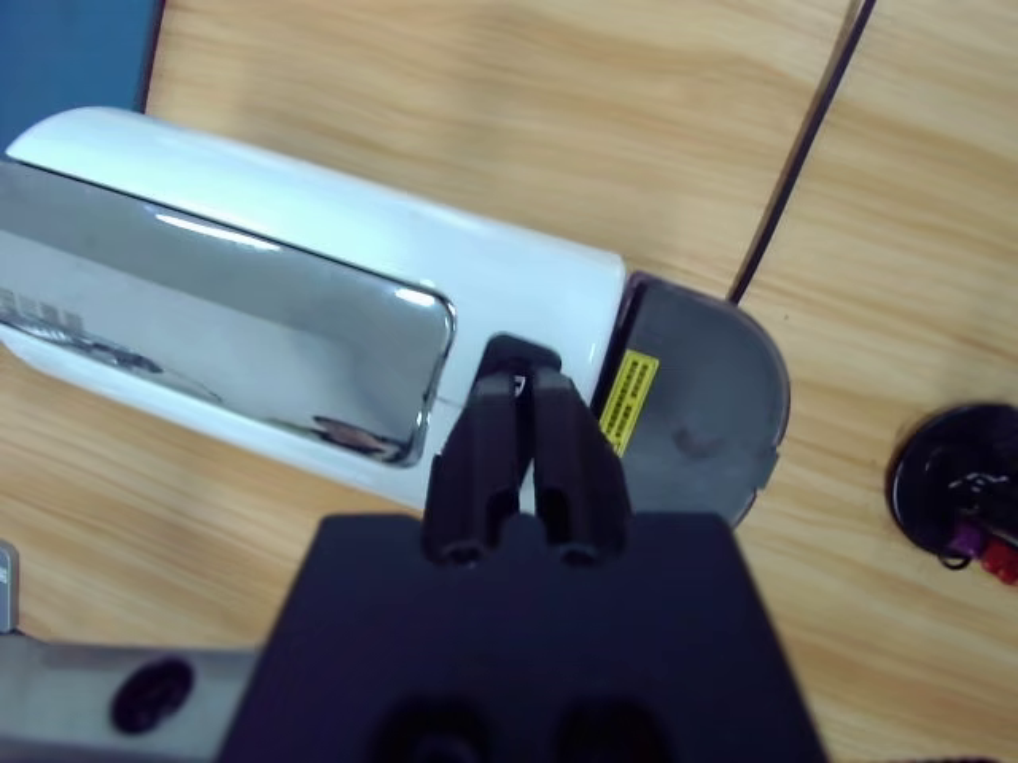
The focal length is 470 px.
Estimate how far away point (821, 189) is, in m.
0.304
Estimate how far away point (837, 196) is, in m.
0.304
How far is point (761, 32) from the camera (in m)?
0.291
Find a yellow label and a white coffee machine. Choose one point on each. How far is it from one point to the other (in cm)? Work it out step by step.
Yellow label: at (629, 402), depth ≈ 17.5 cm
White coffee machine: at (400, 304), depth ≈ 12.6 cm
Difference across the image ≈ 7.7 cm
Depth difference = 17.5 - 12.6 = 4.9 cm
Straight-line distance = √(difference across the image² + depth difference²) = √(7.7² + 4.9²) = 9.1 cm
